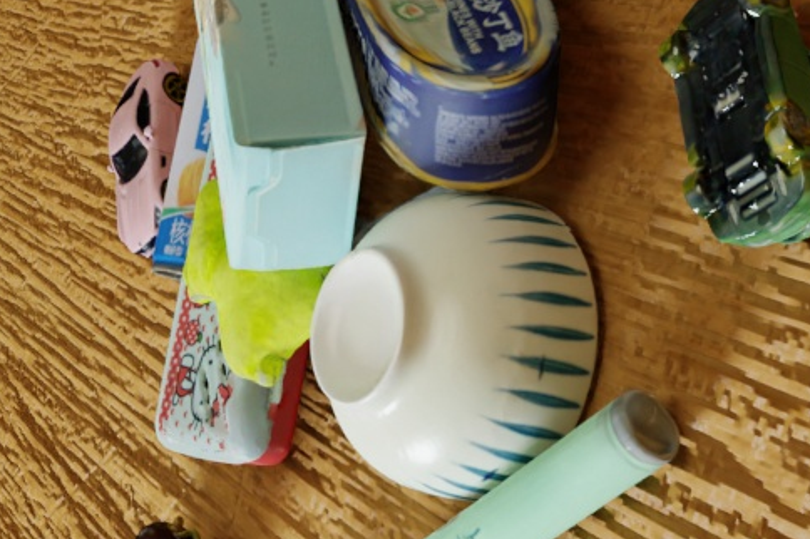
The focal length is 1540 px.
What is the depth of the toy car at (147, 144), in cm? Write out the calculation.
Endpoints: (163, 59), (126, 248)
True size ≈ 11.3 cm
Size in pixels = √((163 − 126)² + (248 − 59)²) = 193 px
Depth = focal length × true size / size in pixels = 1540 × 11.3 / 193 = 90.2 cm
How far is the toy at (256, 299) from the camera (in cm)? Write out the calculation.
Endpoints: (214, 177), (270, 387)
True size ≈ 9.1 cm
Size in pixels = √((270 − 214)² + (387 − 177)²) = 217 px
Depth = focal length × true size / size in pixels = 1540 × 9.1 / 217 = 64.6 cm
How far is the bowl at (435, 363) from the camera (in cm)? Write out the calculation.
Endpoints: (453, 190), (453, 500)
True size ≈ 11.4 cm
Size in pixels = 500 − 190 = 310 px
Depth = focal length × true size / size in pixels = 1540 × 11.4 / 310 = 56.6 cm
